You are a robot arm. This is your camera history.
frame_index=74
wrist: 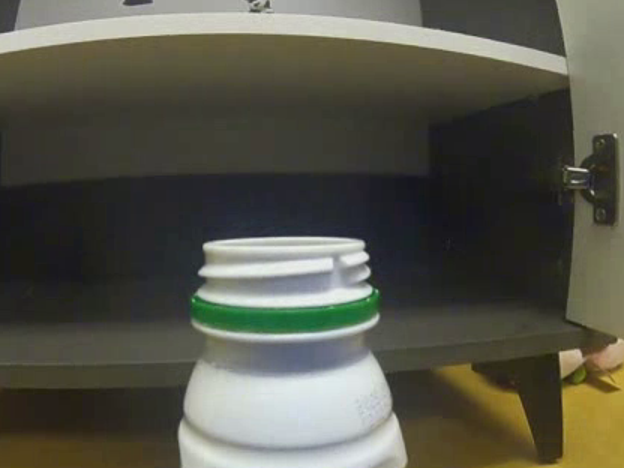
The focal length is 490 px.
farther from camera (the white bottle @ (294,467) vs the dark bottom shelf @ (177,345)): the dark bottom shelf
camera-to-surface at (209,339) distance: 88 mm
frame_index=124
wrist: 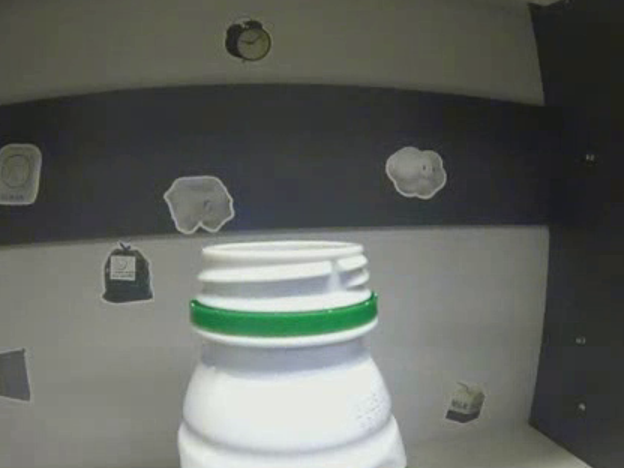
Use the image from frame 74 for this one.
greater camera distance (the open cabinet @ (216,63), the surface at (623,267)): the open cabinet @ (216,63)
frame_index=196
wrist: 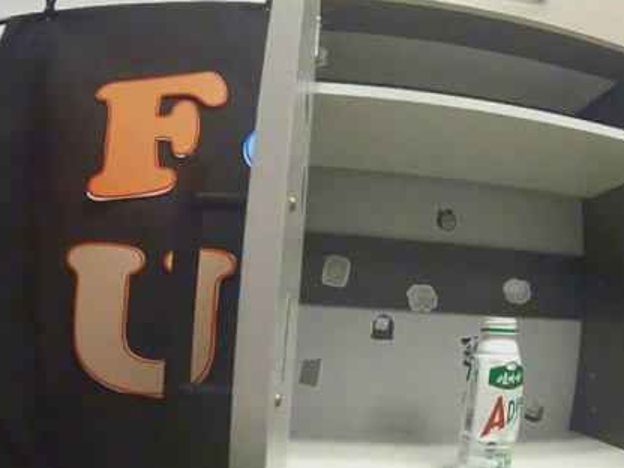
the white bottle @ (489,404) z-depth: 427 mm
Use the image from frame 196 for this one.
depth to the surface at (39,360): 783 mm
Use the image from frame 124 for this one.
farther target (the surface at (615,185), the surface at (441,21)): the surface at (441,21)
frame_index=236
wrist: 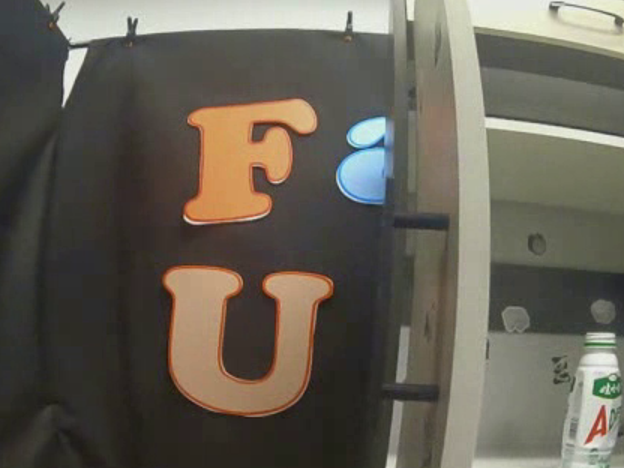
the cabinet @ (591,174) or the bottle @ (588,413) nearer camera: the bottle
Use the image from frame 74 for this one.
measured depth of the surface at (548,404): 295 mm
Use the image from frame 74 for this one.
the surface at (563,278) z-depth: 302 mm
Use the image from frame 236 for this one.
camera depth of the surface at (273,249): 907 mm
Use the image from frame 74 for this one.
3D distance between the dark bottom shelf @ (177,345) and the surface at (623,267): 273 mm
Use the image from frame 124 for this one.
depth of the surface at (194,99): 324 mm
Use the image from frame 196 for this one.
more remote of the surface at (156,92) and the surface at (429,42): the surface at (156,92)
